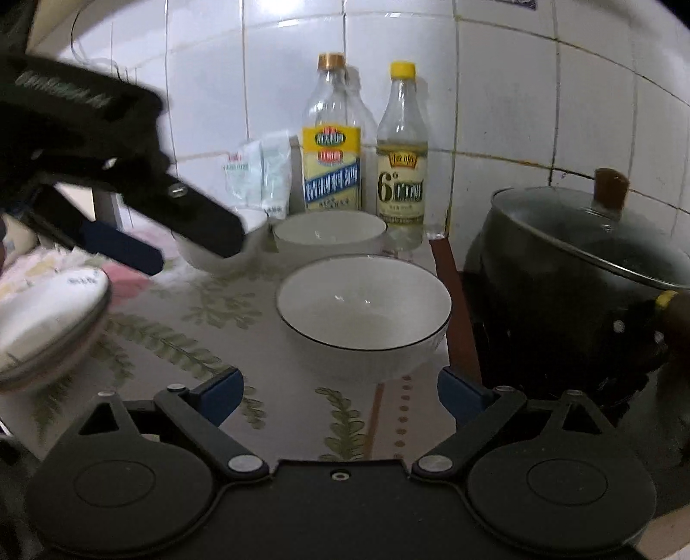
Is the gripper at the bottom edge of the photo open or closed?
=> It is open, with its two jaws apart.
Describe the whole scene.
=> This is a kitchen counter with a leaf-patterned cover, set against a tiled wall. White bowls and some bottles stand on it, with a dark pot under a glass lid to the right. Parts of a black gripper show at the bottom, and another black tool reaches in from the left.
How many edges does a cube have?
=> A cube has twelve edges.
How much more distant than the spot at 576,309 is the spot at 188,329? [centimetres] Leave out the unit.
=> 10.6
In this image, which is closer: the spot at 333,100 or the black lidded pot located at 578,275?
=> black lidded pot located at 578,275
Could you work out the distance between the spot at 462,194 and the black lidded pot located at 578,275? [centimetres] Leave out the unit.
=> 28.1
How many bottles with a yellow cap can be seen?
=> There is one bottle with a yellow cap.
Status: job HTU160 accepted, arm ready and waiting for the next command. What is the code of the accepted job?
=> The accepted job is HTU160.
